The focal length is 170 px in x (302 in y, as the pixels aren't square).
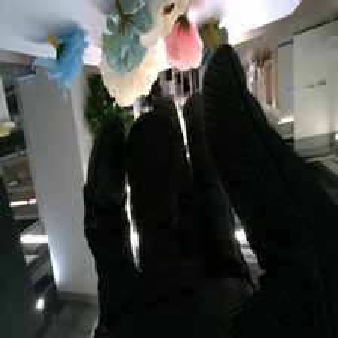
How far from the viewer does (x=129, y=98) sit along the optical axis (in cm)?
20.8

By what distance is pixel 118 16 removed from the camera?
0.154 metres

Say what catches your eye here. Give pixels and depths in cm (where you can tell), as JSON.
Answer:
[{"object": "teal flower", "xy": [126, 49], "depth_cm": 14.4}, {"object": "pink flower", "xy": [183, 47]}, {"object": "blue flower", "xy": [70, 56]}]

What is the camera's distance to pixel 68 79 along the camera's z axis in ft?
0.541

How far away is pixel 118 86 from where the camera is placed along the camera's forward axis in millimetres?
199
